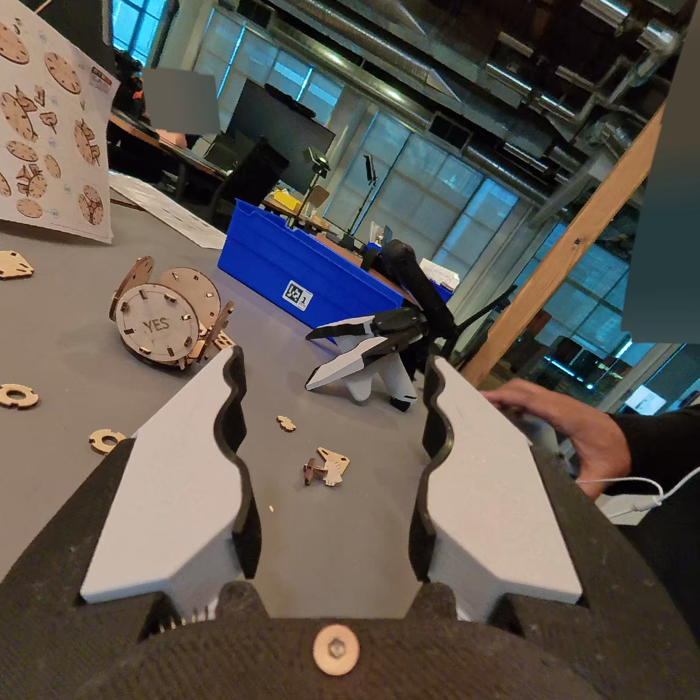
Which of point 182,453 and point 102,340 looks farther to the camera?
point 102,340

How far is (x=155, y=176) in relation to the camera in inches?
100.77

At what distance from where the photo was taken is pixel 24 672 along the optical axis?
4.6cm

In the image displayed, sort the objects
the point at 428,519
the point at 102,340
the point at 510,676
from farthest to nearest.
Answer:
the point at 102,340
the point at 428,519
the point at 510,676

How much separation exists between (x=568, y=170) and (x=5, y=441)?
595.7cm

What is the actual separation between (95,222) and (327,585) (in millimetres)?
420

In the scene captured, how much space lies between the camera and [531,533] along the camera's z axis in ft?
0.220

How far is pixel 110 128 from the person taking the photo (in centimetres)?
214.4

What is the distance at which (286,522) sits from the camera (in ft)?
0.686

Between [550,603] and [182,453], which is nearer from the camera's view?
[550,603]

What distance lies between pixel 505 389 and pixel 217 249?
0.563 m

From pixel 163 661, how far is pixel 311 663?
0.019 meters

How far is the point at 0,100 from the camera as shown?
1.046 feet

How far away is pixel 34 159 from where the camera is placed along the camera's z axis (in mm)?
344

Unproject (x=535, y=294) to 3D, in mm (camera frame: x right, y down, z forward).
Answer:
(1296, -356, 2763)

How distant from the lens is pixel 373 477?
1.005ft

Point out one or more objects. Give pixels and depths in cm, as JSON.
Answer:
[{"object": "grey table", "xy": [10, 501], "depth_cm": 14.0}, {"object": "blue bin", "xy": [281, 259], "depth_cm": 57.9}, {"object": "tiny chip", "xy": [286, 423], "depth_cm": 30.1}, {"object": "wooden drum", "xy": [165, 315], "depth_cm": 25.3}]

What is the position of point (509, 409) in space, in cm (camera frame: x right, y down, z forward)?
(17.0, 6.8, 40.6)
